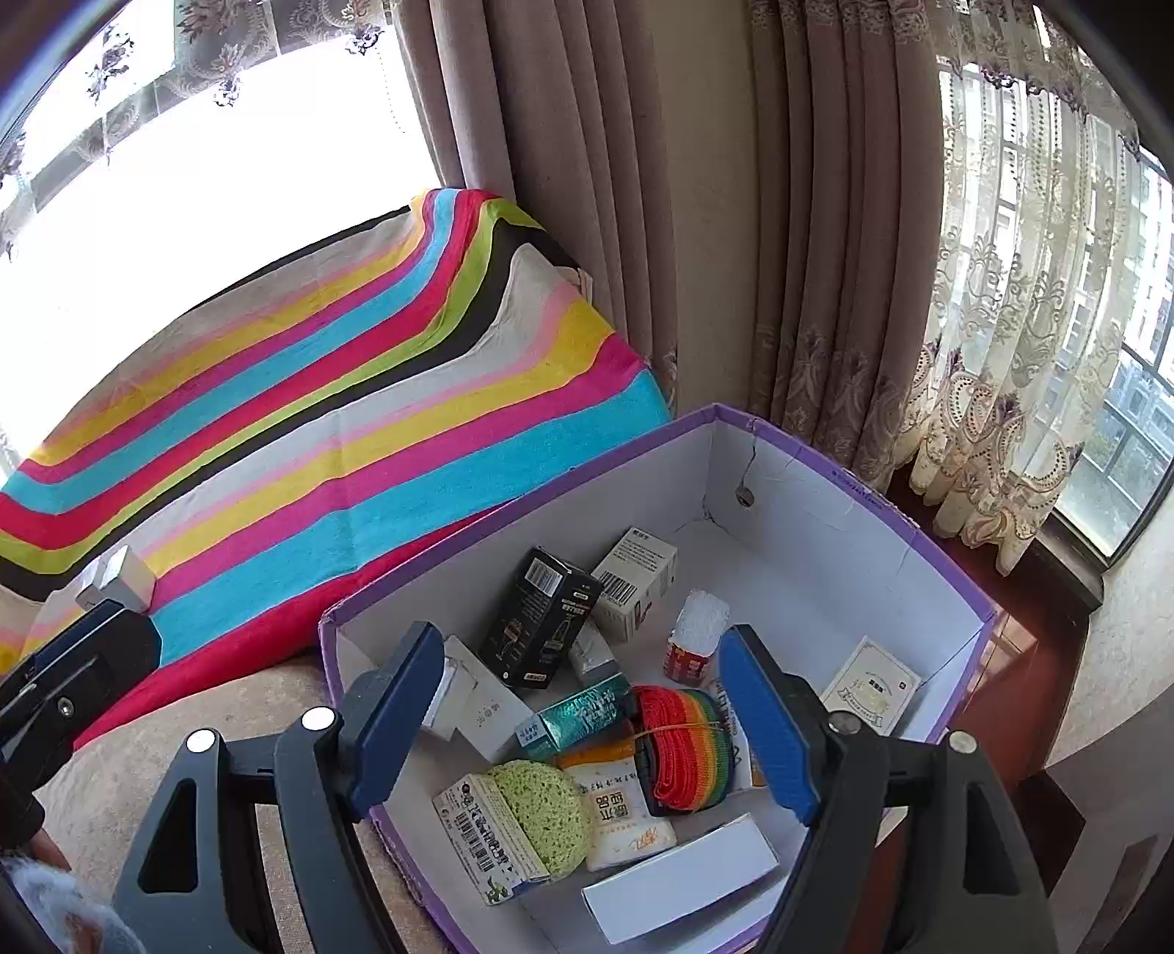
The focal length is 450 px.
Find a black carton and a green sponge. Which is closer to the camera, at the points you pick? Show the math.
Black carton: at (548, 604), depth ≈ 26.6 cm
Green sponge: at (544, 800), depth ≈ 21.1 cm
Comparison: 21.1 < 26.6
Closer to the camera: green sponge
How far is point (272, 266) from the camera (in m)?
0.52
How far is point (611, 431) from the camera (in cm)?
31.4
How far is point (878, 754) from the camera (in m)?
0.06
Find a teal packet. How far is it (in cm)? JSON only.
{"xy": [585, 713], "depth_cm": 23.5}
